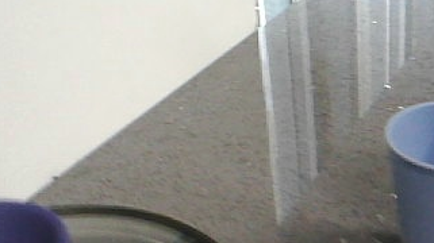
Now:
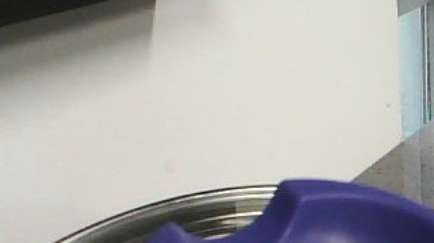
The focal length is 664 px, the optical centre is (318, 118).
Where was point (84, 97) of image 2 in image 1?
out of view
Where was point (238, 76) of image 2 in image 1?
out of view
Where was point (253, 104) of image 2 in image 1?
out of view
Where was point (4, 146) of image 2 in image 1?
out of view
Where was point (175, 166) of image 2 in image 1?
out of view
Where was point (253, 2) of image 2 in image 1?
out of view
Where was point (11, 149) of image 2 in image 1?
out of view
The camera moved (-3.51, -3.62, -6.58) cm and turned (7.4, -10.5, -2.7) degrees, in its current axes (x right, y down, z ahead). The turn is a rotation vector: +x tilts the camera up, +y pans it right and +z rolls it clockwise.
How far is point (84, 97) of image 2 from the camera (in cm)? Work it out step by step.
In image 1: out of view, so can't triangulate
Depth ≈ 49.5 cm
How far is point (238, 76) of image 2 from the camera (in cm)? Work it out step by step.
In image 1: out of view, so can't triangulate
Depth ≈ 63.0 cm
